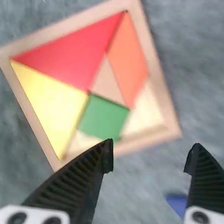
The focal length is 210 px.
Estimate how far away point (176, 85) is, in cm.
17.7
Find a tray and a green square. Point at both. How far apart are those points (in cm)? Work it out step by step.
Tray: at (159, 84), depth ≈ 16.9 cm
Green square: at (103, 119), depth ≈ 18.1 cm
Offset across the image ≈ 5.4 cm
Depth offset = 18.1 - 16.9 = 1.2 cm
Straight-line distance = sqrt(offset across the image^2 + depth offset^2) = sqrt(5.4^2 + 1.2^2) = 5.5 cm
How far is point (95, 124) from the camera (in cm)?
18.3
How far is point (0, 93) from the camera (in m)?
0.192
